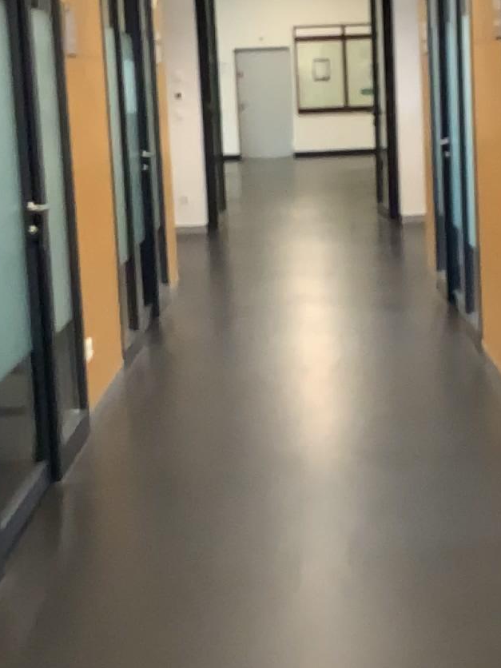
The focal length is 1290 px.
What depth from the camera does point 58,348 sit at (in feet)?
16.6

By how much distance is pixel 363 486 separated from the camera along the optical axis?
14.8 ft

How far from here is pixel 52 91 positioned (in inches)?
195

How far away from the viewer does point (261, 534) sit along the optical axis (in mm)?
4132

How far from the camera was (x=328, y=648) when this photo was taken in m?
3.31

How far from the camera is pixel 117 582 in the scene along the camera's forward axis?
3.84 m

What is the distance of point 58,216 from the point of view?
16.6 ft

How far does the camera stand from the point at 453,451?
16.0 feet

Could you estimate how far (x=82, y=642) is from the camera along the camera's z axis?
136 inches
